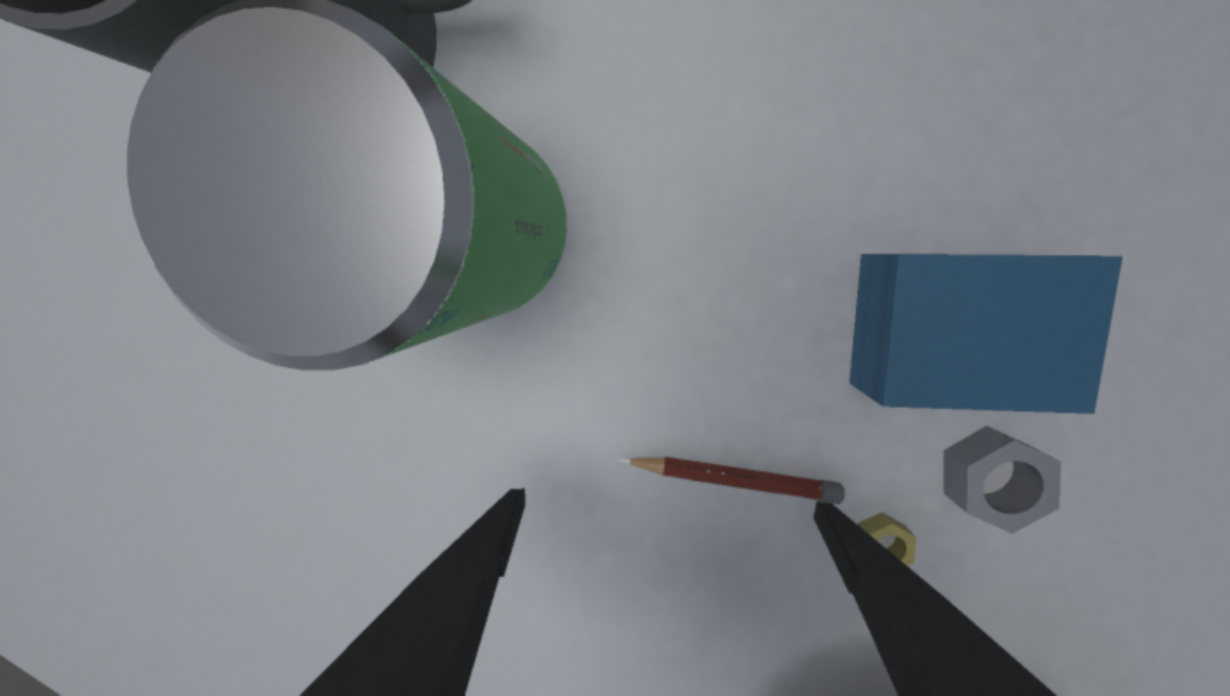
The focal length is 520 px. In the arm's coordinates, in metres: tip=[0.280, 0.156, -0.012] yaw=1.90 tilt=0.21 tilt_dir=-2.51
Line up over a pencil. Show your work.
Pencil: pixel (741, 477)
Spot straight below the gripper: (667, 442)
Offset right in the image ≈ 0.030 m
Offset up in the image ≈ -0.010 m
Image right, in the arm's axes = (cos(yaw), sin(yaw)) = (cos(1.90), sin(1.90)) = (-0.323, 0.946)
Image up, in the arm's axes = (-sin(yaw), cos(yaw)) = (-0.946, -0.323)
Move = offset right · image right + offset up · image up = 0.030 · (-0.323, 0.946) + (-0.010) · (-0.946, -0.323) = (0.000, 0.032) m
New position = tip + move = (0.280, 0.156) + (0.000, 0.032) = (0.280, 0.188) m
Length of the move = √(0.000² + 0.032²) = 0.032 m
Lined up already (within 0.02 m)? 0.032 ≥ 0.02, so no
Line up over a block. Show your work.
Block: pixel (984, 331)
Spot straight below the gripper: (667, 442)
Offset right in the image ≈ 0.100 m
Offset up in the image ≈ 0.057 m
Image right, in the arm's axes = (cos(yaw), sin(yaw)) = (cos(1.90), sin(1.90)) = (-0.323, 0.946)
Image up, in the arm's axes = (-sin(yaw), cos(yaw)) = (-0.946, -0.323)
Move = offset right · image right + offset up · image up = 0.100 · (-0.323, 0.946) + 0.057 · (-0.946, -0.323) = (-0.086, 0.076) m
New position = tip + move = (0.280, 0.156) + (-0.086, 0.076) = (0.194, 0.232) m
Length of the move = √((-0.086)² + 0.076²) = 0.115 m
Lined up already (within 0.02 m)? 0.115 ≥ 0.02, so no
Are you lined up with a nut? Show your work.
Nut: pixel (892, 527)
Spot straight below the gripper: (667, 442)
Offset right in the image ≈ 0.091 m
Offset up in the image ≈ -0.026 m
Image right, in the arm's axes = (cos(yaw), sin(yaw)) = (cos(1.90), sin(1.90)) = (-0.323, 0.946)
Image up, in the arm's axes = (-sin(yaw), cos(yaw)) = (-0.946, -0.323)
Move = offset right · image right + offset up · image up = 0.091 · (-0.323, 0.946) + (-0.026) · (-0.946, -0.323) = (-0.005, 0.094) m
New position = tip + move = (0.280, 0.156) + (-0.005, 0.094) = (0.275, 0.250) m
Length of the move = √((-0.005)² + 0.094²) = 0.094 m
Lined up (within 0.02 m)? 0.094 ≥ 0.02, so no
